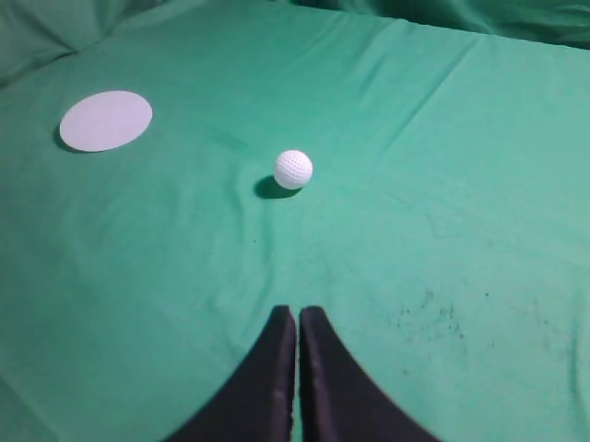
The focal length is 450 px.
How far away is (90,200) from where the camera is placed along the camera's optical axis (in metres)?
0.519

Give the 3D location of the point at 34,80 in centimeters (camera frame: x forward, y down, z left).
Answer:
(75.7, -20.7, 43.5)

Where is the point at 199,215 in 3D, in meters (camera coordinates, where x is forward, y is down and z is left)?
(0.475, 0.010, 0.102)

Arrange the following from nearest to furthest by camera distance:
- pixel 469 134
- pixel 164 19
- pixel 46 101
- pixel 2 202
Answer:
pixel 469 134 < pixel 2 202 < pixel 46 101 < pixel 164 19

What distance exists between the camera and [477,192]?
440 mm

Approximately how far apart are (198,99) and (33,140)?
0.760ft

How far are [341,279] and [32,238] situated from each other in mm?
338

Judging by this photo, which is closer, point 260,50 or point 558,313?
point 558,313

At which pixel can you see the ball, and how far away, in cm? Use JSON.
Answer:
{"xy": [293, 169], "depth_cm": 45.4}

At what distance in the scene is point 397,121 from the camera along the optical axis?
53.9 centimetres

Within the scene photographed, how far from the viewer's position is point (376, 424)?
0.067 metres

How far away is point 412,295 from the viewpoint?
0.370 m

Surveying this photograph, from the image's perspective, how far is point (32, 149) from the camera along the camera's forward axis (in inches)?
24.11

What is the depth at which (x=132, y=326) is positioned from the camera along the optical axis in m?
0.390

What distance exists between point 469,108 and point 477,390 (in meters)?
0.339

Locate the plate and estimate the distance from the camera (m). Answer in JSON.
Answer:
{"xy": [106, 121], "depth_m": 0.618}

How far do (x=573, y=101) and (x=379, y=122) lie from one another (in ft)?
0.712

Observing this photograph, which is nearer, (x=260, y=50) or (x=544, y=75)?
(x=544, y=75)

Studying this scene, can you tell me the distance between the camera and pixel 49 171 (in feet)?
1.875
